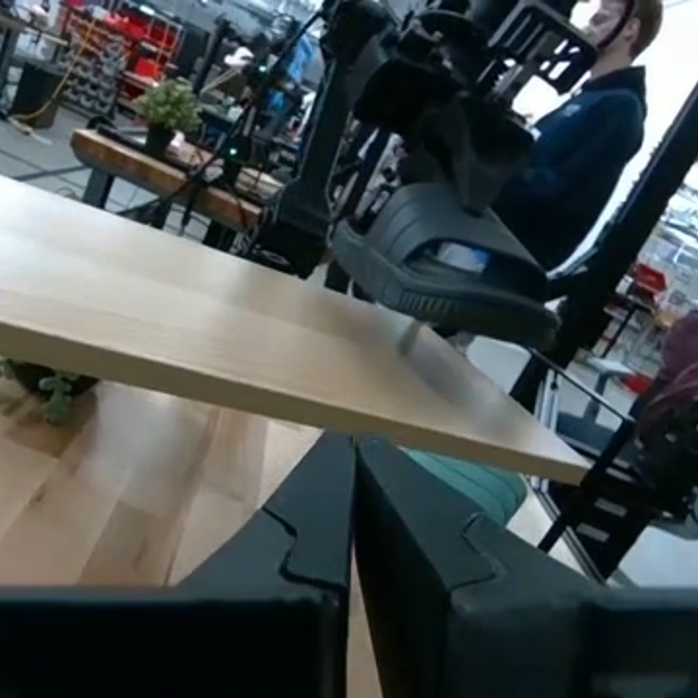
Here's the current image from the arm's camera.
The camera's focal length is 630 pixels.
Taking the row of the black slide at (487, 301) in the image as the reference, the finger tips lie below it.
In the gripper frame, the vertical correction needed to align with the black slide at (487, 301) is 4 cm down.
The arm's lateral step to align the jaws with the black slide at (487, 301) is 9 cm right.
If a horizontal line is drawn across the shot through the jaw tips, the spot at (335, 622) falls below it.
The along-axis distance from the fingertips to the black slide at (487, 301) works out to 25 cm.
